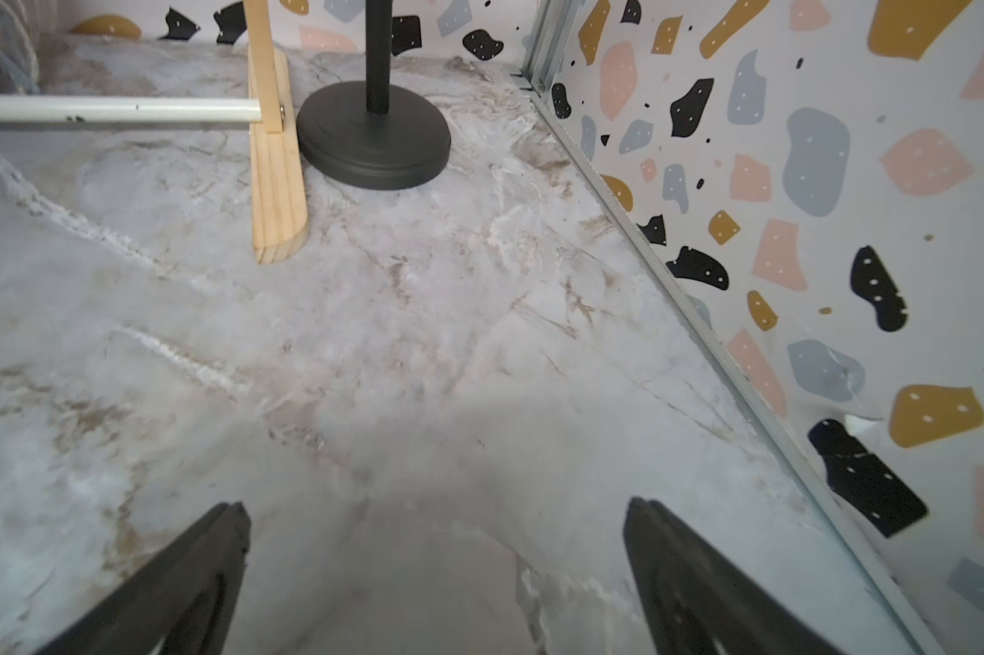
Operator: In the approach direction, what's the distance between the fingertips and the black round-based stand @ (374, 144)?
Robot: 21 centimetres ahead.
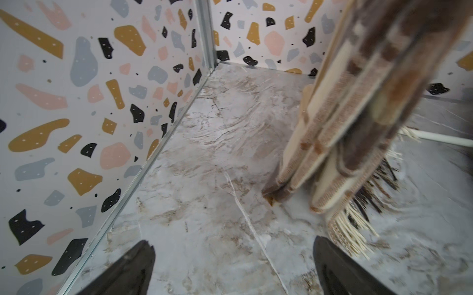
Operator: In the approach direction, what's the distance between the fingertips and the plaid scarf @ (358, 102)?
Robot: 5 centimetres ahead.
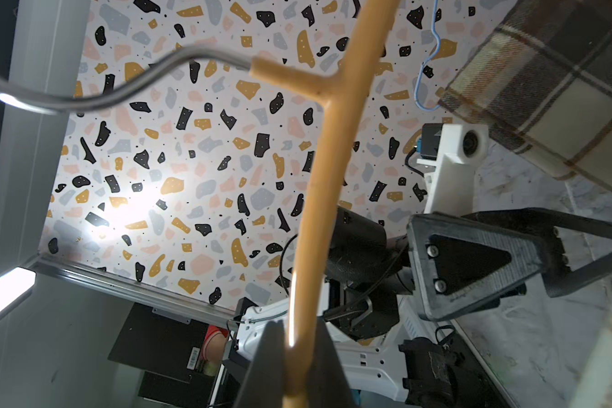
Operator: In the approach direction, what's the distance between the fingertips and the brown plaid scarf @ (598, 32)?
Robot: 27 centimetres ahead.
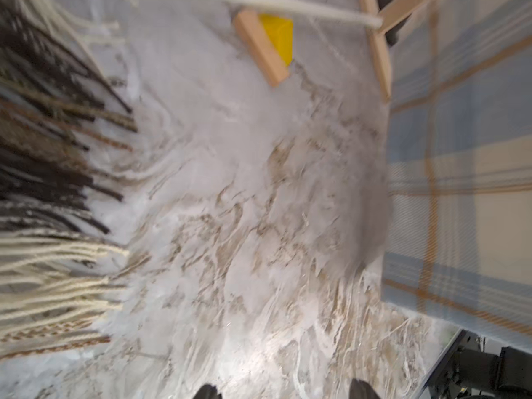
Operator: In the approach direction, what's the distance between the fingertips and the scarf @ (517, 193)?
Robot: 13 centimetres ahead.
